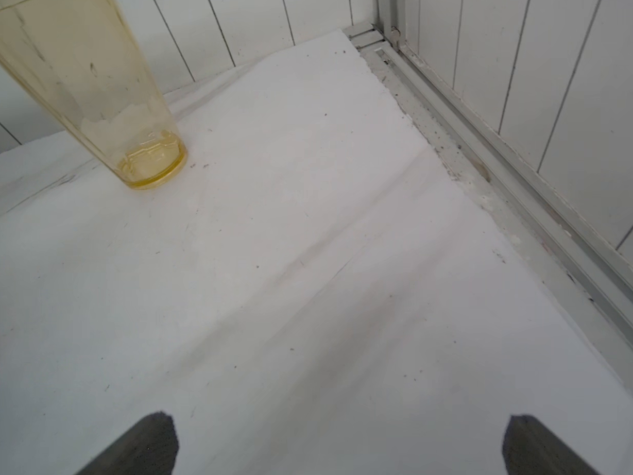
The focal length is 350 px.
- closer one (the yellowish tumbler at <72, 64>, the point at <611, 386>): The point at <611, 386>.
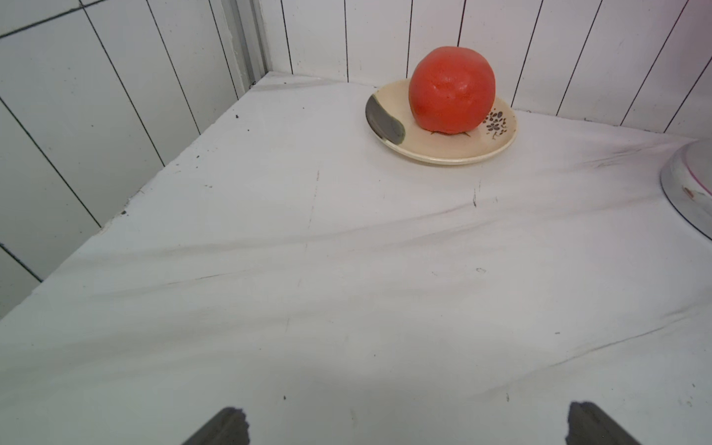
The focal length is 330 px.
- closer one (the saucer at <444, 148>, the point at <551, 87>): The saucer at <444, 148>.
